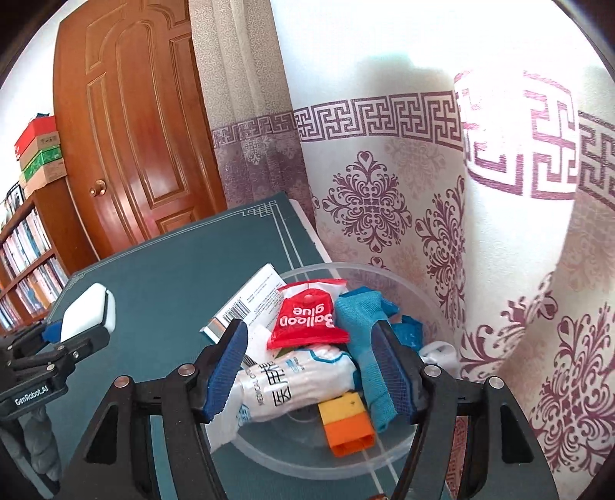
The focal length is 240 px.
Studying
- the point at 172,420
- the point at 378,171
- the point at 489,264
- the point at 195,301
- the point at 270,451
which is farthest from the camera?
the point at 195,301

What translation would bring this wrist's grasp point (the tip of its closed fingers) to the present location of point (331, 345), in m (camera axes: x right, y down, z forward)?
(0.017, 0.032, 0.053)

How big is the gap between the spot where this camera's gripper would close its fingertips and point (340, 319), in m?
0.06

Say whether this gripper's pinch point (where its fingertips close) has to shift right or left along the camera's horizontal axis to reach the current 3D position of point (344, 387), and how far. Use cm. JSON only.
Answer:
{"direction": "right", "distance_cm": 2.6}

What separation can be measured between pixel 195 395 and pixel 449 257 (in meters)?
0.22

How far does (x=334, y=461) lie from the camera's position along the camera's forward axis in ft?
0.44

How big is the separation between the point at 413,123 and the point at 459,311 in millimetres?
178

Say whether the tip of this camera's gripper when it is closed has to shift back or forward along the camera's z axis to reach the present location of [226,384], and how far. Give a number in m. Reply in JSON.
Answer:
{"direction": "back", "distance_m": 0.049}

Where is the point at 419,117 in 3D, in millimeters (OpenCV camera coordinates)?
(106, -135, 177)

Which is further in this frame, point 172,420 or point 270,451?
point 270,451

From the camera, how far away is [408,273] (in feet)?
0.96

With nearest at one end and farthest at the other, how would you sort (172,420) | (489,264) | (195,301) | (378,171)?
(172,420) < (489,264) < (378,171) < (195,301)

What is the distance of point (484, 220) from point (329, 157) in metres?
0.25

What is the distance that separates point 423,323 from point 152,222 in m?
1.03

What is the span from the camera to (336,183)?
30.7cm

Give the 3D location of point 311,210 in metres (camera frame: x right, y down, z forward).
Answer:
(0.007, -0.123, 0.577)

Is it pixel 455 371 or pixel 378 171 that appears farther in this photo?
pixel 378 171

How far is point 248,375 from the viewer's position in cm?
13.8

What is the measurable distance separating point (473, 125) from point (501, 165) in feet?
0.06

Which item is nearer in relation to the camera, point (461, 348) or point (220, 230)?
point (461, 348)

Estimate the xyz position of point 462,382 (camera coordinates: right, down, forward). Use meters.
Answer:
(0.058, 0.046, 0.067)

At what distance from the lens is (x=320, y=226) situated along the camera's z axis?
37.9 centimetres

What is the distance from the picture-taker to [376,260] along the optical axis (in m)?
0.36

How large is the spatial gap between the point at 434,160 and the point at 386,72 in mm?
114

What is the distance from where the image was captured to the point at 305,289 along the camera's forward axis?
0.21 metres

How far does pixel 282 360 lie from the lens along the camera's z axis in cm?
16.1

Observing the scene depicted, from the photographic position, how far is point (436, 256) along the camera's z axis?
0.22m
